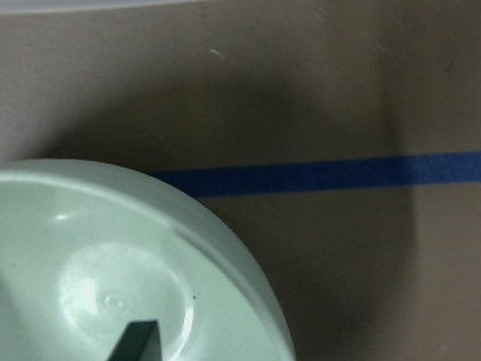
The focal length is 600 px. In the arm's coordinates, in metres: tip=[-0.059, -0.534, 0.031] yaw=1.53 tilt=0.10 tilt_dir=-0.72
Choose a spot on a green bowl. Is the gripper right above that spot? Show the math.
Green bowl: pixel (17, 269)
Where the gripper would land: (340, 269)
Error right in the picture ≈ -0.107 m
Error up in the picture ≈ 0.002 m
Picture right, in the arm's axes = (cos(yaw), sin(yaw)) = (cos(1.53), sin(1.53)) = (0.041, 0.999)
Picture up, in the arm's axes = (-sin(yaw), cos(yaw)) = (-0.999, 0.041)
Move = error right * picture right + error up * picture up = -0.107 * (0.041, 0.999) + 0.002 * (-0.999, 0.041) = (-0.006, -0.107) m
Goal = tip + move = (-0.059, -0.534) + (-0.006, -0.107) = (-0.065, -0.641) m
Distance to move = sqrt((-0.006)^2 + (-0.107)^2) = 0.107 m
Lined up (within 0.02 m)? 0.107 >= 0.02, so no
